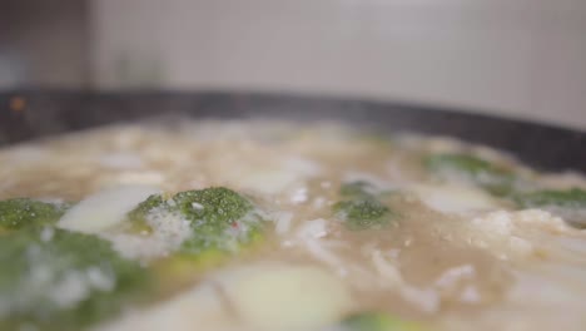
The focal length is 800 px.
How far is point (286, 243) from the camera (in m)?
0.25
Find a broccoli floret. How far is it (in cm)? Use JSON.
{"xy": [208, 218], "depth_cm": 24.4}
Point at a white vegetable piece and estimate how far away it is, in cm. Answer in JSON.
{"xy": [105, 208], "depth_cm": 25.8}
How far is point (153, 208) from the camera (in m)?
0.25
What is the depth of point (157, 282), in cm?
22.2
